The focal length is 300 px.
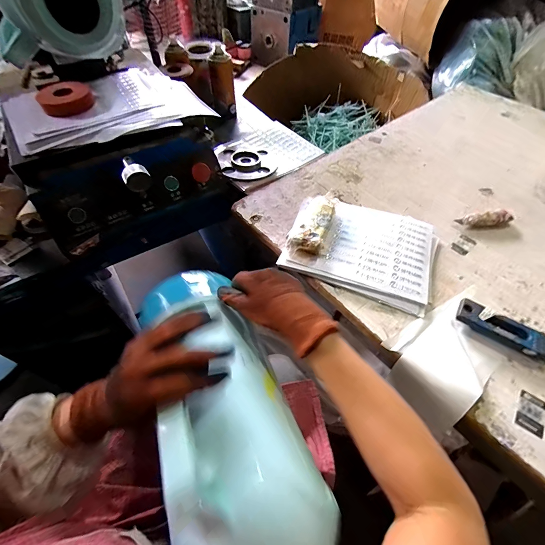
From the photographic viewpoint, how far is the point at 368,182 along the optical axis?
0.710 m

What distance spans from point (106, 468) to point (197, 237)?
0.801 m

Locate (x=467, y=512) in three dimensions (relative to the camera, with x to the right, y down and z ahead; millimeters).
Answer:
(145, 178, 224)

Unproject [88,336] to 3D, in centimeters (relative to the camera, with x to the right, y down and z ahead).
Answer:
(-45.6, 15.7, 74.8)

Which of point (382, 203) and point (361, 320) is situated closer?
point (361, 320)

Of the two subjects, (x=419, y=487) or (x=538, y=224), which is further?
(x=538, y=224)

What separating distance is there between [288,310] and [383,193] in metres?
0.491

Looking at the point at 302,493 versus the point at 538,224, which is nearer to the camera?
the point at 302,493

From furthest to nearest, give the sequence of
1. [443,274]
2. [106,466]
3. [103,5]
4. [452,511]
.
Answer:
[443,274] > [106,466] > [103,5] > [452,511]

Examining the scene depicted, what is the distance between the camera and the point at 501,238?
2.015 ft

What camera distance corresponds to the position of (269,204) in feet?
2.147

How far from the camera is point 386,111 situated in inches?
49.50

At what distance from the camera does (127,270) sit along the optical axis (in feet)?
3.578

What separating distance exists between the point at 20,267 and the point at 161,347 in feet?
1.784

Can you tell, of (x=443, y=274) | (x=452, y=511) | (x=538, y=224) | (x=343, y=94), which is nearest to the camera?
(x=452, y=511)

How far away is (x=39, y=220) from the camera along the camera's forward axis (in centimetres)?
61.5

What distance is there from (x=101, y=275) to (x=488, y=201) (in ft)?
3.120

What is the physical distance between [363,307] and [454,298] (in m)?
0.161

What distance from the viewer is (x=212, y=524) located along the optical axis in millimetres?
227

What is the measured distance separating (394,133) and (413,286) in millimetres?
535

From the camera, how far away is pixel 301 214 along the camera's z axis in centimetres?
60.2

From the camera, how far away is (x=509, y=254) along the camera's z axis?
59.0 cm

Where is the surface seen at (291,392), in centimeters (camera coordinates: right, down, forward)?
(2.9, 18.8, 47.4)
